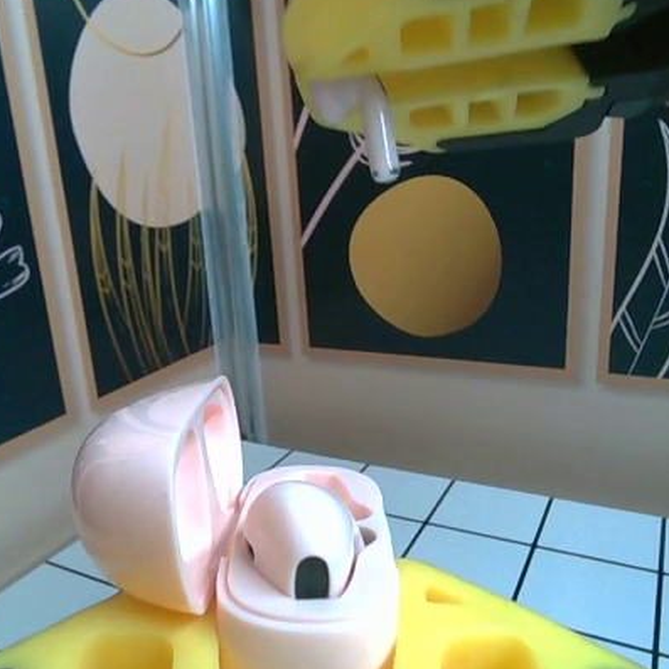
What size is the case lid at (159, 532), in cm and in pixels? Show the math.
Actual size ≈ 2.5 cm
Edge pixels: (154, 396), (163, 606)
Size in the image = √((163 − 154)² + (606 − 396)²) = 210 px
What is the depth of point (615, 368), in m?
0.675
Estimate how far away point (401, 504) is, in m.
0.673
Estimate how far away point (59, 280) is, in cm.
64.8
